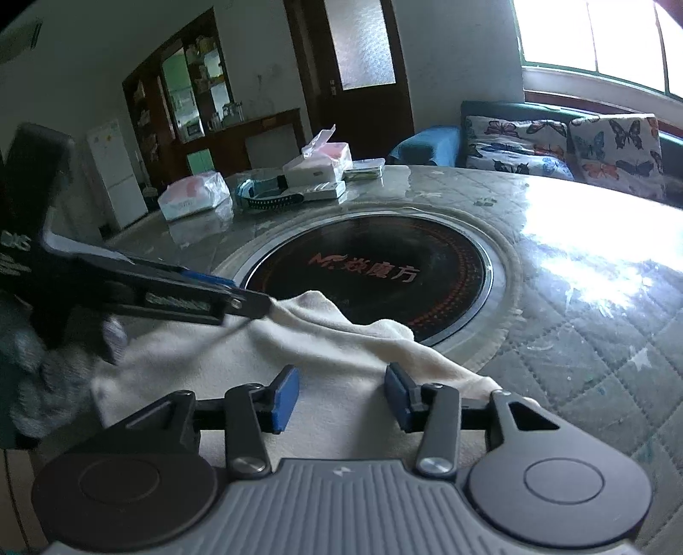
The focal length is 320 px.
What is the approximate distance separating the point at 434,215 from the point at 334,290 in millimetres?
172

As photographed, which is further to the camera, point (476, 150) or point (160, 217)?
point (476, 150)

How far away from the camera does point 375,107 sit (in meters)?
2.153

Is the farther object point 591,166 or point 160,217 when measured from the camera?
point 591,166

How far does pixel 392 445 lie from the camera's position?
119 mm

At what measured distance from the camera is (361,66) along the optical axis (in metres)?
2.100

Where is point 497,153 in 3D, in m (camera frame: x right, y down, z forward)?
(0.824, -0.755, 1.408)

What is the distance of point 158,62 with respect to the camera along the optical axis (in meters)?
2.724

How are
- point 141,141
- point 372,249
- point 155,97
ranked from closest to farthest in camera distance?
point 372,249 → point 155,97 → point 141,141

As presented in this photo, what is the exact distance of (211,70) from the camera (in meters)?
2.508

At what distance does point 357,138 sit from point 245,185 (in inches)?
86.49

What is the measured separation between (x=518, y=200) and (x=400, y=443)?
14.57 inches

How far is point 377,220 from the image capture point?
37.8cm

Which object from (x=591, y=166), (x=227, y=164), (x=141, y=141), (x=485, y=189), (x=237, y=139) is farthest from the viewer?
(x=141, y=141)

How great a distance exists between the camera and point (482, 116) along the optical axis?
5.078 ft

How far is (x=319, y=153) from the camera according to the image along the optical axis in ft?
1.588

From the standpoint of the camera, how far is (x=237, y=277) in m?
0.329

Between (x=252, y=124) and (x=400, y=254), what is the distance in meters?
2.232

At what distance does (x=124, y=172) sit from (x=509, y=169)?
13.796 feet

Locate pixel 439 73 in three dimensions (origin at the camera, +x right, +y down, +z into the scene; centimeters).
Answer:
(63.0, -144.1, 161.0)

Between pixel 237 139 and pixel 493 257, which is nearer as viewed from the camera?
pixel 493 257

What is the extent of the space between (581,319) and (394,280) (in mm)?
161

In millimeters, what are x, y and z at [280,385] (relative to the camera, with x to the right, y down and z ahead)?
(-21, 31, 103)
